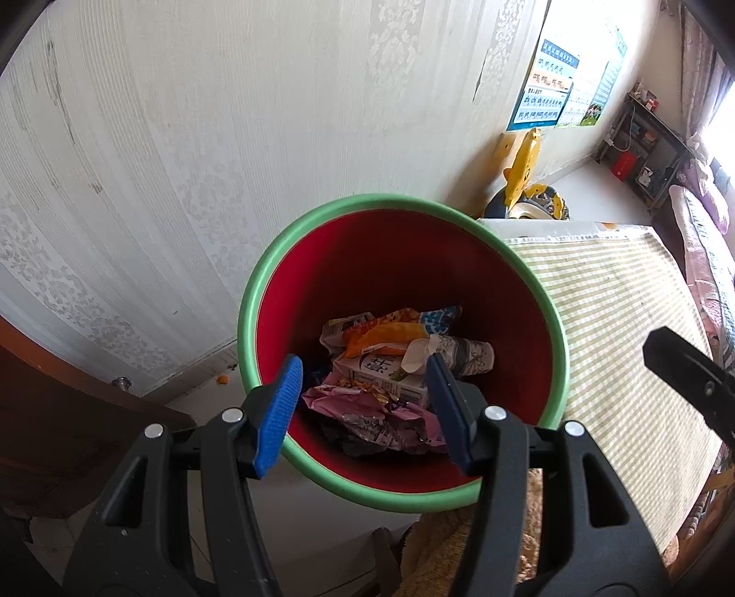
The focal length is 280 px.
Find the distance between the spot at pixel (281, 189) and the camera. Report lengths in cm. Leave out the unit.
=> 35.7
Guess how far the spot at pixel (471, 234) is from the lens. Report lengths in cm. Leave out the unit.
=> 24.1
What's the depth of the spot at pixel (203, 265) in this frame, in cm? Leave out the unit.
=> 36.2
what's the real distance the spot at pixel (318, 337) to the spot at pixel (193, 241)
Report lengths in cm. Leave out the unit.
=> 21.0
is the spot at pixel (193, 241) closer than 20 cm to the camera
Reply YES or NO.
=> NO.
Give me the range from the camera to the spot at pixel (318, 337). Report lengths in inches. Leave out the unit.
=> 13.5
